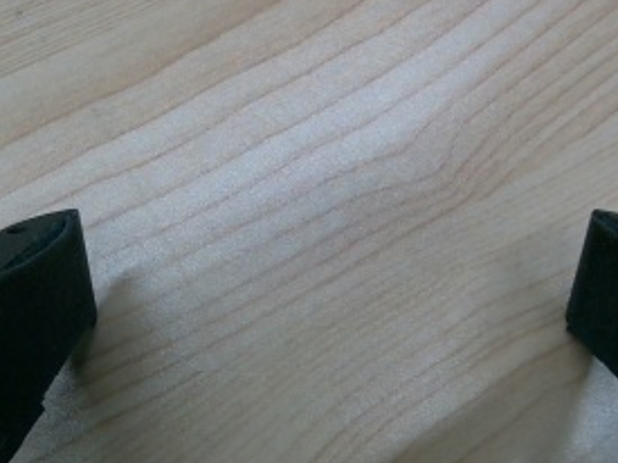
Range to point (544, 268)? Give it in cm.
11.7 centimeters
Estimate the distance between the camera and point (502, 25). Give it in cm.
14.3 centimeters
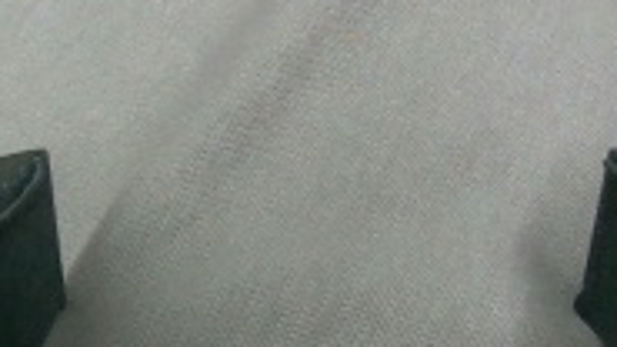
Range to point (298, 181)? Give it in cm.
14.6 centimeters
Estimate the distance between the camera and point (601, 311). Give it in cm.
11.0 centimeters
